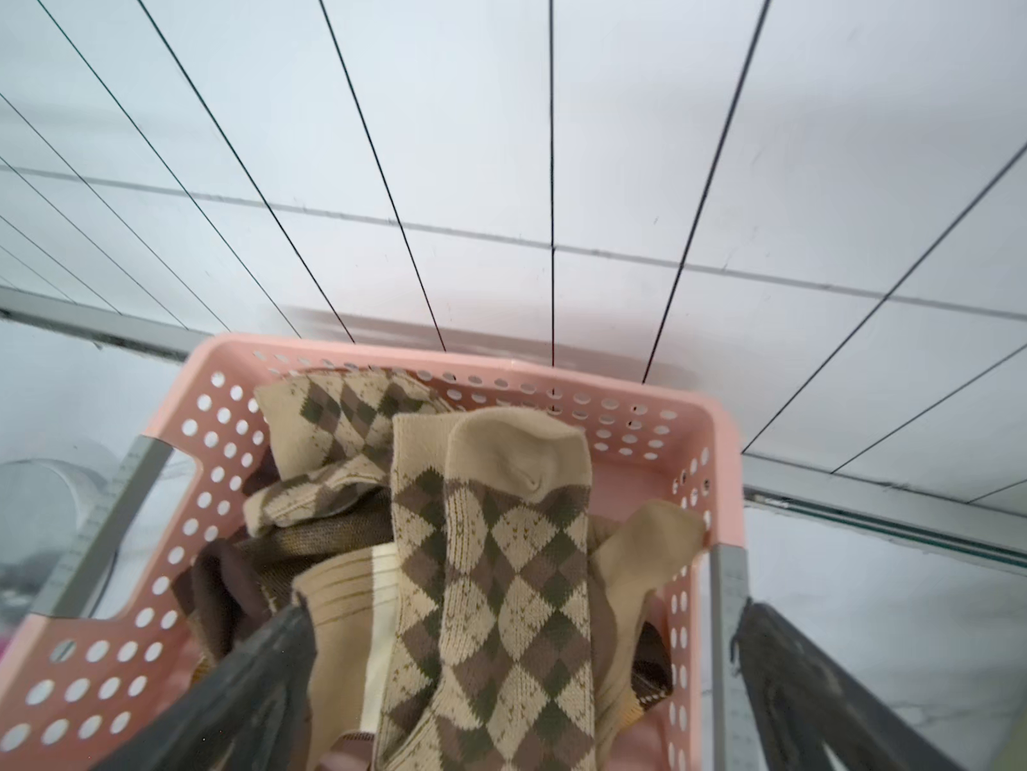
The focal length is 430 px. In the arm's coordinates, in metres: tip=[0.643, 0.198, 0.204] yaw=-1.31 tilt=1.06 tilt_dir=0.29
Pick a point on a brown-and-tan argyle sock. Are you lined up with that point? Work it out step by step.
Brown-and-tan argyle sock: at (510, 710)
Spot straight below the gripper: (534, 662)
Offset right in the image ≈ -0.009 m
Offset up in the image ≈ -0.015 m
Image right, in the arm's axes = (cos(yaw), sin(yaw)) = (cos(-1.31), sin(-1.31)) = (0.258, -0.966)
Image up, in the arm's axes = (-sin(yaw), cos(yaw)) = (0.966, 0.258)
Move = offset right * image right + offset up * image up = -0.009 * (0.258, -0.966) + (-0.015) * (0.966, 0.258) = (-0.017, 0.005) m
Target = tip + move = (0.643, 0.198) + (-0.017, 0.005) = (0.626, 0.203) m
Length of the move = sqrt((-0.017)^2 + 0.005^2) = 0.018 m
Lined up (within 0.02 m)? 0.018 < 0.02, so yes
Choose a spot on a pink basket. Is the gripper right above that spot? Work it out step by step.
Pink basket: at (86, 678)
Spot straight below the gripper: (534, 662)
Offset right in the image ≈ -0.213 m
Offset up in the image ≈ -0.006 m
Image right, in the arm's axes = (cos(yaw), sin(yaw)) = (cos(-1.31), sin(-1.31)) = (0.258, -0.966)
Image up, in the arm's axes = (-sin(yaw), cos(yaw)) = (0.966, 0.258)
Move = offset right * image right + offset up * image up = -0.213 * (0.258, -0.966) + (-0.006) * (0.966, 0.258) = (-0.061, 0.204) m
Target = tip + move = (0.643, 0.198) + (-0.061, 0.204) = (0.582, 0.402) m
Length of the move = sqrt((-0.061)^2 + 0.204^2) = 0.213 m
Lined up (within 0.02 m)? 0.213 >= 0.02, so no
